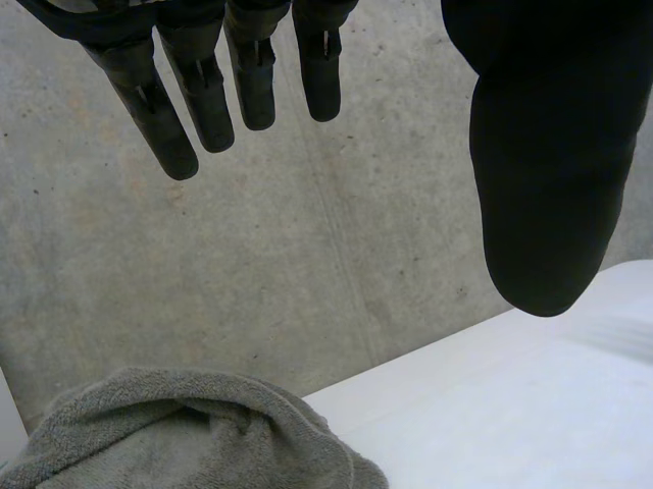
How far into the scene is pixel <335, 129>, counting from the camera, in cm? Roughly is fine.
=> 73 cm.
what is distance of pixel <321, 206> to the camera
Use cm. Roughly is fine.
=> 73 cm.
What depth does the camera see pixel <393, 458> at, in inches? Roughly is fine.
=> 18 in.
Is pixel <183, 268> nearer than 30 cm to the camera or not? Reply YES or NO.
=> NO.
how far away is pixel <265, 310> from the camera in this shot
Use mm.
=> 705 mm.
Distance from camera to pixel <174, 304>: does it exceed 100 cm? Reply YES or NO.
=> NO.
